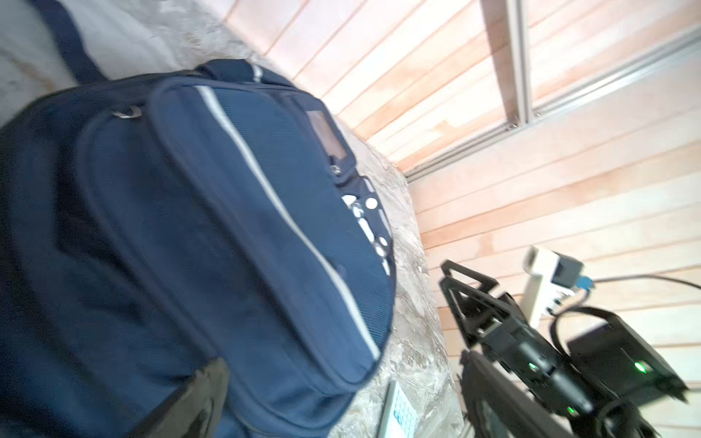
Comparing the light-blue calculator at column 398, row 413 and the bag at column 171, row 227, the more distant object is the light-blue calculator.
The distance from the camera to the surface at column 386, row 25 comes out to eighteen inches.
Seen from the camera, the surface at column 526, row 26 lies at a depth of eighteen inches.
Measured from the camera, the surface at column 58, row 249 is five inches away.
